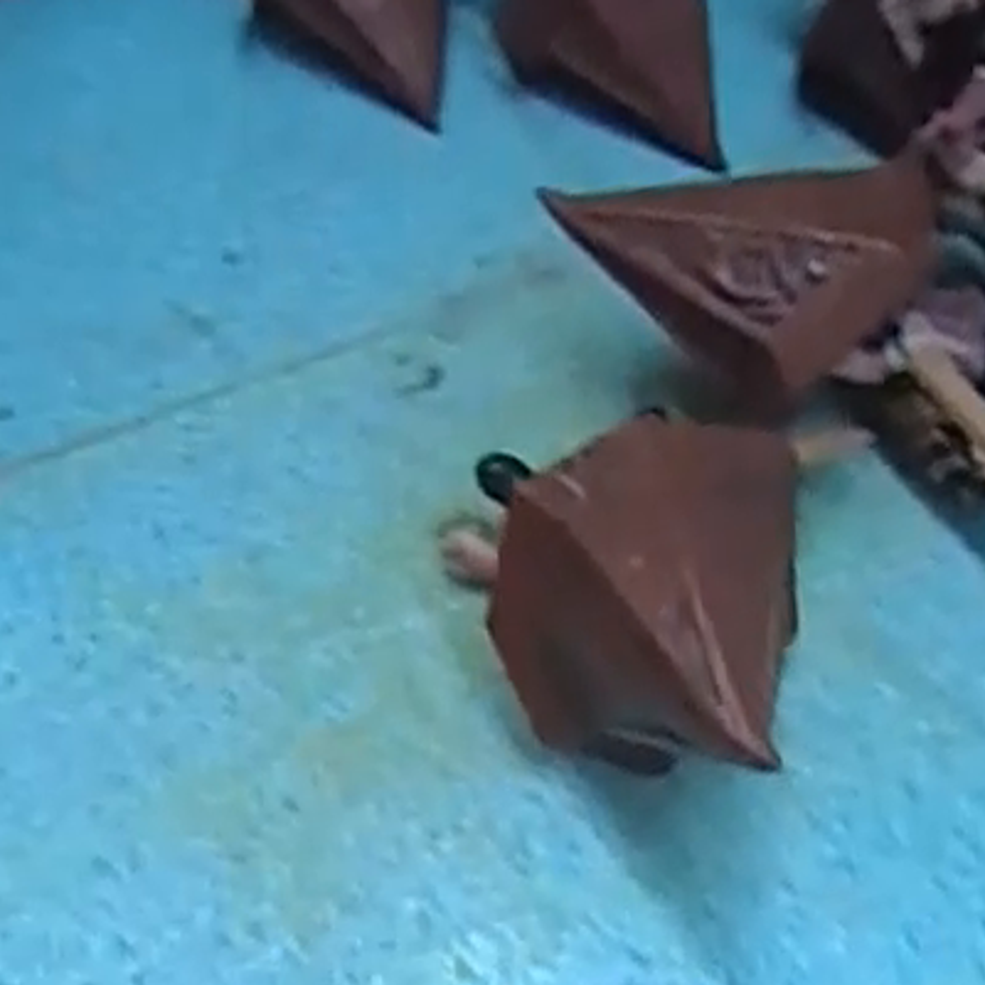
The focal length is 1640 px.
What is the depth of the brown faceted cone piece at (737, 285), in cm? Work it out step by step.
Endpoints: (545, 210), (931, 179)
Physical span ≈ 7.8 cm
Span in the image = √((931 - 545)² + (210 - 179)²) = 387 px
Depth = focal length · physical span / span in the image = 1640 · 7.8 / 387 = 33.1 cm
